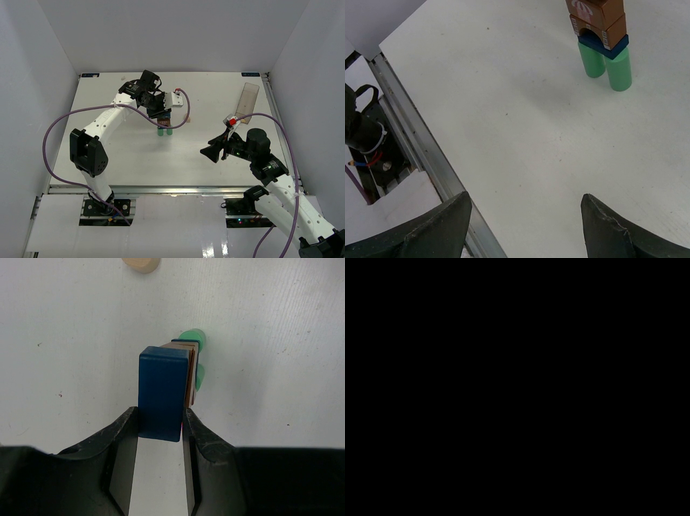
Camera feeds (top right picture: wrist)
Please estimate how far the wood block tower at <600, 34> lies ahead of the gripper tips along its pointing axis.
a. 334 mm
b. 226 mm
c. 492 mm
b
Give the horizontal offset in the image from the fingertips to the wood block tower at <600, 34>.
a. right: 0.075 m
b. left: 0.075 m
a
